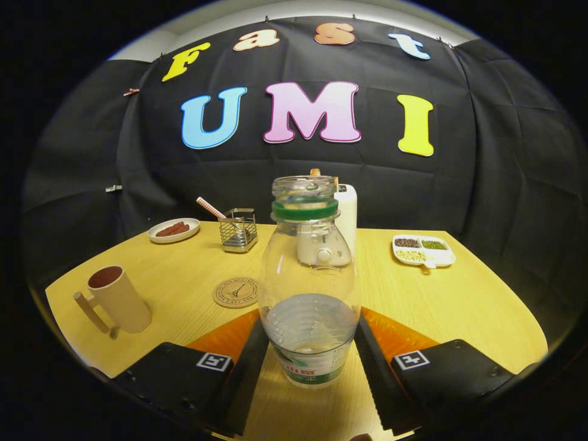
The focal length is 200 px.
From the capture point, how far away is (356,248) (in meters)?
0.486

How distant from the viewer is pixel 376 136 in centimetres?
61.8

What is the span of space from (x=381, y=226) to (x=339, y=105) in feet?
1.800

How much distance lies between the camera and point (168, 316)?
0.243 metres

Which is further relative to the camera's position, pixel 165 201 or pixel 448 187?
pixel 165 201

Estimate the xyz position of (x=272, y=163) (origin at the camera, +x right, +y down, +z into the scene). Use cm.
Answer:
(-8.2, -24.0, 70.7)

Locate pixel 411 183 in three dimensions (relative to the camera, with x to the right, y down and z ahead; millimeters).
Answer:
(429, -163, 642)

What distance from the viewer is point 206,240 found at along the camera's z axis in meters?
0.588

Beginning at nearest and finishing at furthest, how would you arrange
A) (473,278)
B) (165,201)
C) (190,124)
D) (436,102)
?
(473,278), (436,102), (190,124), (165,201)

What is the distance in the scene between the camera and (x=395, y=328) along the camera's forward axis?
95mm

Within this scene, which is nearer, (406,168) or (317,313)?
(317,313)

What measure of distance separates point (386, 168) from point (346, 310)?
0.684 metres

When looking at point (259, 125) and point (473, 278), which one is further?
point (259, 125)

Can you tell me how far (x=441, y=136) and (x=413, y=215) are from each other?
399 mm

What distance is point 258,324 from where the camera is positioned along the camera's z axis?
11.5cm

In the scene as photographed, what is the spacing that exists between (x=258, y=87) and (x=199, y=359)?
35.29 inches

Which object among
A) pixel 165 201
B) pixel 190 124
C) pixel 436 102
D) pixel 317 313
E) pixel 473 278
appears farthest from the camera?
pixel 165 201

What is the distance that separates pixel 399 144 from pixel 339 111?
0.257 metres

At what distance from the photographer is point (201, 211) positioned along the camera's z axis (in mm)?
848

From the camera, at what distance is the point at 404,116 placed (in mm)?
575

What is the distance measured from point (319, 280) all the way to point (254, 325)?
0.064m

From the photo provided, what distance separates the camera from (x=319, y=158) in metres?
0.677

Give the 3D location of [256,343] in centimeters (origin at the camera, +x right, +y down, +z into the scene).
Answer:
(-2.3, 8.0, 9.3)
